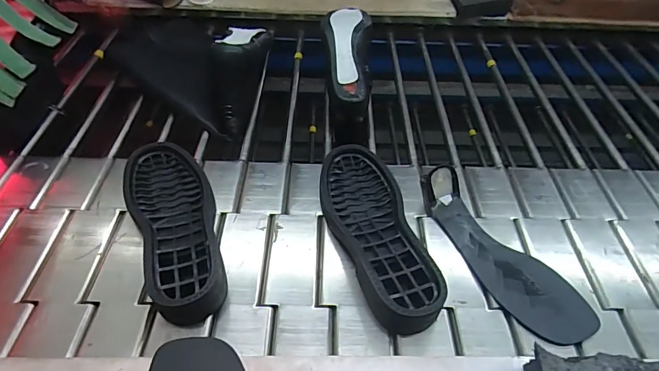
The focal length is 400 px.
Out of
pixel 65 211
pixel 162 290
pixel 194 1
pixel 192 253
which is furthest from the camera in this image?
pixel 194 1

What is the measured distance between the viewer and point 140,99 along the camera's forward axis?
0.686 metres

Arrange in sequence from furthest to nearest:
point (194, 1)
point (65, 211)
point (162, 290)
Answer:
point (194, 1) → point (65, 211) → point (162, 290)

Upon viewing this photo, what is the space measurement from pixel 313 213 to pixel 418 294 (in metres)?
0.175

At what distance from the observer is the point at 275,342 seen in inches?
16.40

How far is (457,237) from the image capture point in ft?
1.658

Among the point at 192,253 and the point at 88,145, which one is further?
the point at 88,145

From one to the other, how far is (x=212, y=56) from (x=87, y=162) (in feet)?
0.791

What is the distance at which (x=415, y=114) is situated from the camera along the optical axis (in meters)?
1.010

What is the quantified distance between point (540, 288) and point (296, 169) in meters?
0.344

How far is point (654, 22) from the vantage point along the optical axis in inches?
34.22

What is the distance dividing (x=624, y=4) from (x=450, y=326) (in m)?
0.912

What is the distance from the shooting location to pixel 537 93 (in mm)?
757

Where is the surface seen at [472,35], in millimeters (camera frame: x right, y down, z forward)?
(306, -320, 867)

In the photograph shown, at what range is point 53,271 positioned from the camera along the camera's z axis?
462mm

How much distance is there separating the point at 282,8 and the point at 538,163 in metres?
0.576

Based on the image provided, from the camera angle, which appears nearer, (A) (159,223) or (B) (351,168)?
(A) (159,223)

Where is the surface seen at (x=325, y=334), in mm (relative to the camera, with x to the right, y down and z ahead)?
(-4, 155, 420)

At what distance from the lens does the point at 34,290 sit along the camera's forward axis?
0.446m

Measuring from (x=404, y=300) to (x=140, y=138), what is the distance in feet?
1.513

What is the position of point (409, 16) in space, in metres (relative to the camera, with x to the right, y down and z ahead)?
(0.163, -0.347, 0.829)

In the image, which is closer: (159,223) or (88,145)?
(159,223)

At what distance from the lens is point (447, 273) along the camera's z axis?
47.7 centimetres
